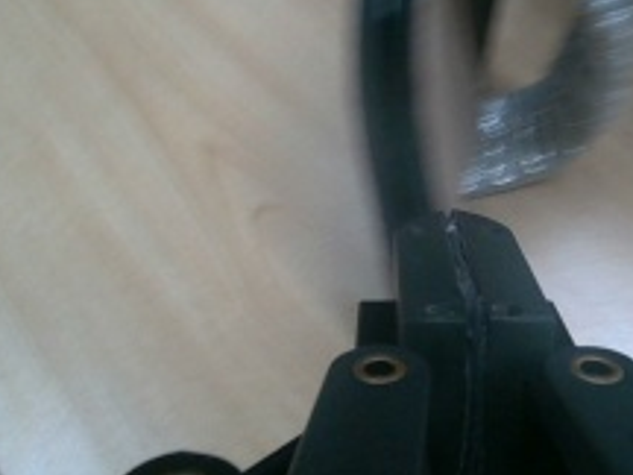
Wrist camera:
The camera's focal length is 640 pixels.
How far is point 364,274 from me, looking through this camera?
The distance between the lens and point 364,274 is 18.3 centimetres.
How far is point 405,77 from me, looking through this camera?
The distance between the lens and point 405,77 is 11.2 centimetres.
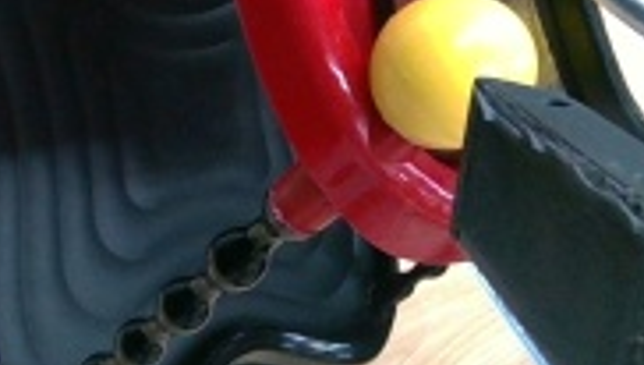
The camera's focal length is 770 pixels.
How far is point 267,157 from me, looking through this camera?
The distance between the lens and point 267,157 is 43.0 centimetres.
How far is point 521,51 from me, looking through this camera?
The distance between the lens and point 521,51 is 15.8 centimetres.
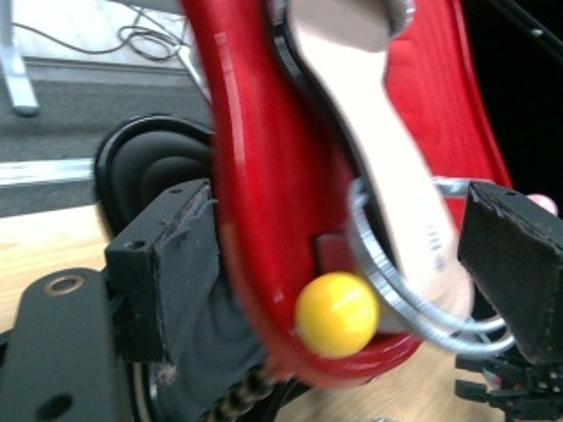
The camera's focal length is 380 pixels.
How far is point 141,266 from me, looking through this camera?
The distance between the lens and point 141,266 is 7.4 centimetres.
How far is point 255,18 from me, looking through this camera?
The distance between the lens and point 255,18 is 18.2 centimetres.
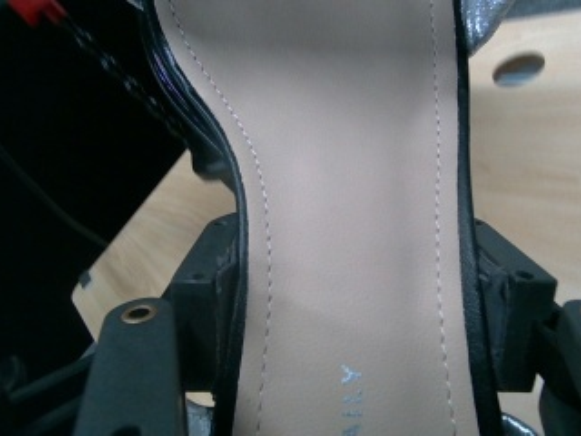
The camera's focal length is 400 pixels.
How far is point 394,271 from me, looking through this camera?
The distance between the lens and point 394,271 is 7.5 centimetres.
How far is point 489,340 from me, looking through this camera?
The distance between the lens and point 489,340 is 6.9 centimetres.
